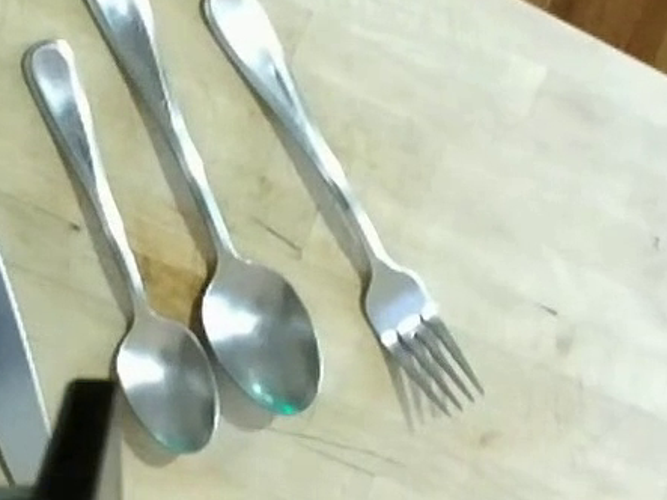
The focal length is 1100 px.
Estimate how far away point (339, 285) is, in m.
0.452
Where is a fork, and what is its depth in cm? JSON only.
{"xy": [399, 306], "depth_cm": 45.5}
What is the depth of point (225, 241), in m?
0.434
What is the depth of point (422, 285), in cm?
45.7
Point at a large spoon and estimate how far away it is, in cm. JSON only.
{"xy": [252, 317], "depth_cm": 43.5}
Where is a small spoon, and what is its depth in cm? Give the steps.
Position in the image: (166, 377)
Opposite edges: (24, 59), (198, 449)
Span in the image = √((198 - 24)² + (449 - 59)²) = 427 px
True span ≈ 16.5 cm
Depth = focal length × true span / span in the image = 1100 × 16.5 / 427 = 42.5 cm
